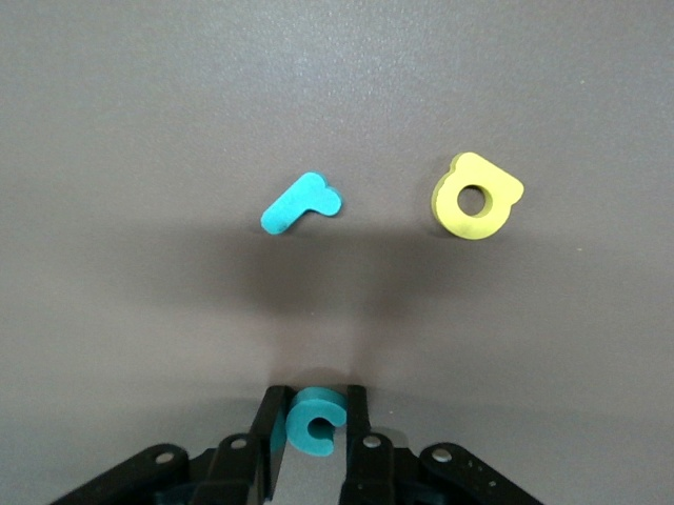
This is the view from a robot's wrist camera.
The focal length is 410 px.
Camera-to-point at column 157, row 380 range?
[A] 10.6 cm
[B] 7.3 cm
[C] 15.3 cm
C
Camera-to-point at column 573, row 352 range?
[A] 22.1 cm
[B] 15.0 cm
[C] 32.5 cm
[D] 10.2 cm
B
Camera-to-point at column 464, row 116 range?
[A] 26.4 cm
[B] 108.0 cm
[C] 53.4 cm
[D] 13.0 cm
D
